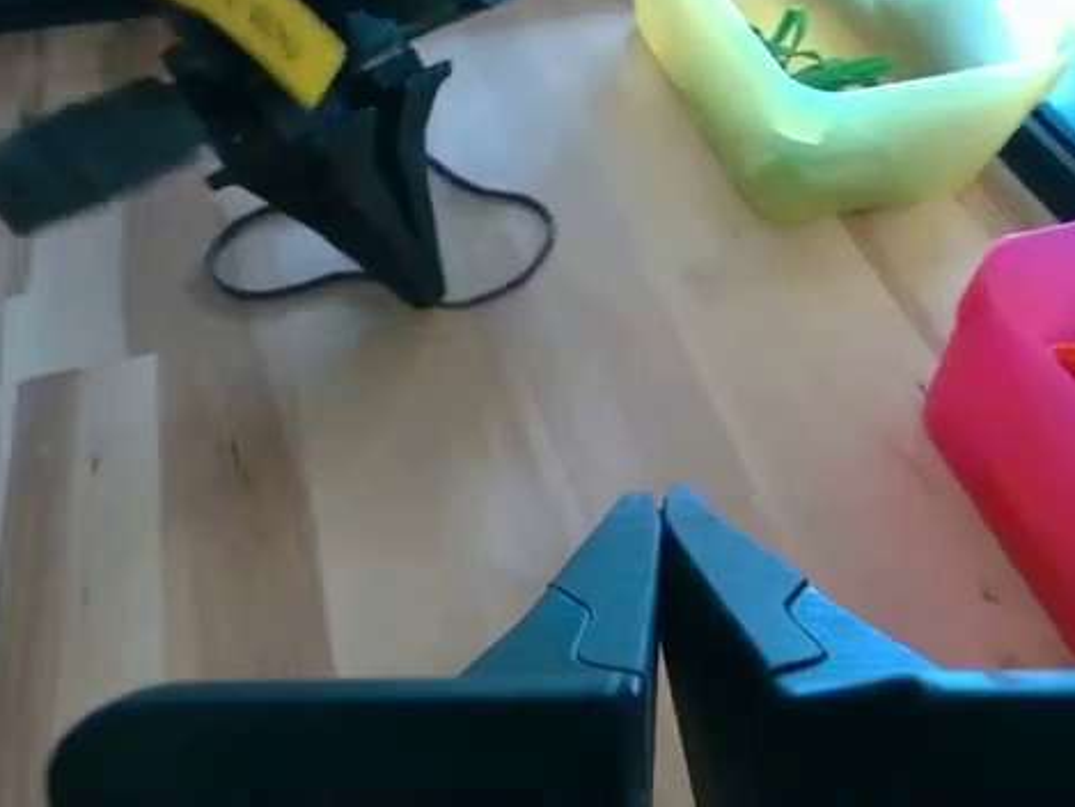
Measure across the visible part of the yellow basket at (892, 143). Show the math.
True size ≈ 14.0 cm
Opposite edges: (686, 102), (1037, 102)
Size in pixels = 1037 - 686 = 351 px
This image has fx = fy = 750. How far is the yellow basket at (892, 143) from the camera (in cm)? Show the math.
Distance = focal length × true size / size in pixels = 750 × 14.0 / 351 = 29.9 cm
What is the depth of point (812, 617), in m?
0.07
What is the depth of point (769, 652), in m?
0.06
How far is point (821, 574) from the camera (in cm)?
22.4
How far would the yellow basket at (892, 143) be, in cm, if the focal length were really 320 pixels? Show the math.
Distance = focal length × true size / size in pixels = 320 × 14.0 / 351 = 12.8 cm
